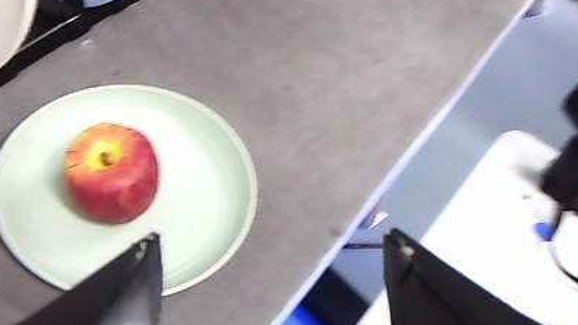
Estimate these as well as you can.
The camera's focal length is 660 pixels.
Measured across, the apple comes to 6.7 centimetres.
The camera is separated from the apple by 48.0 centimetres.
